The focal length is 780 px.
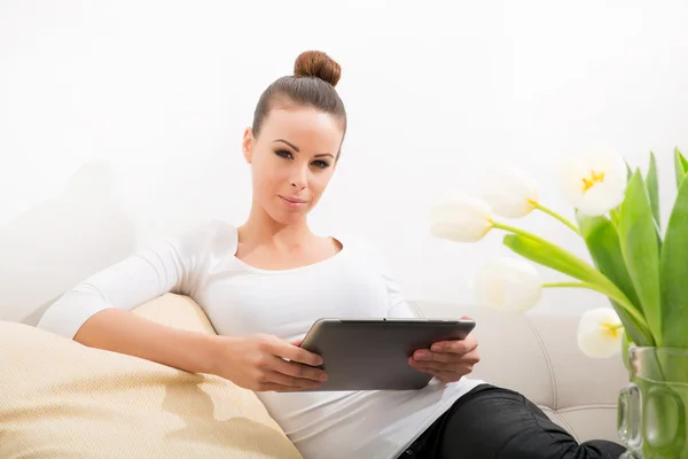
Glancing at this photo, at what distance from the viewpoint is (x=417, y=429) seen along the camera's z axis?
1244mm

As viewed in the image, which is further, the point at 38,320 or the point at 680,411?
the point at 38,320

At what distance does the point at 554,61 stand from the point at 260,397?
1325 mm

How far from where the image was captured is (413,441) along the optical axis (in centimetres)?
125

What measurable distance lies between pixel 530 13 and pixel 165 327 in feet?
4.75

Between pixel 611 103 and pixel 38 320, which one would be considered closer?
pixel 38 320

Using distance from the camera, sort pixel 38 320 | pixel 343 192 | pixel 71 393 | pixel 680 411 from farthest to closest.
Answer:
pixel 343 192, pixel 38 320, pixel 71 393, pixel 680 411

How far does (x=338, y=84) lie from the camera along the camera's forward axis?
1980 mm

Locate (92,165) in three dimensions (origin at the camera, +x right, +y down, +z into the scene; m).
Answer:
(-0.52, -0.13, 1.62)

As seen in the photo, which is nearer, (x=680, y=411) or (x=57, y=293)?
(x=680, y=411)

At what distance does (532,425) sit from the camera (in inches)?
45.0

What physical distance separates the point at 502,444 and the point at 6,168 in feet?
3.50

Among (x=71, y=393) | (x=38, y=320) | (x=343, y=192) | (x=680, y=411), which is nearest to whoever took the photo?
(x=680, y=411)

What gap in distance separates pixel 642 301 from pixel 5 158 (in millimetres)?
1261

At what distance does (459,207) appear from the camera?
725 mm

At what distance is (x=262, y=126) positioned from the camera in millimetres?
1556

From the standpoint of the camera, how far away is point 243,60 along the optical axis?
6.05 ft

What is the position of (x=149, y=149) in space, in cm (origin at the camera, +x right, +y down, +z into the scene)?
(-43, -17, 171)

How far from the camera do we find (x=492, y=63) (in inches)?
84.1

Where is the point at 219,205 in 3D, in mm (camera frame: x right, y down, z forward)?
(-288, -54, 1803)

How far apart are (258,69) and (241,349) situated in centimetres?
89

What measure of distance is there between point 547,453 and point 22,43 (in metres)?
1.25

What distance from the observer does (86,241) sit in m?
1.61
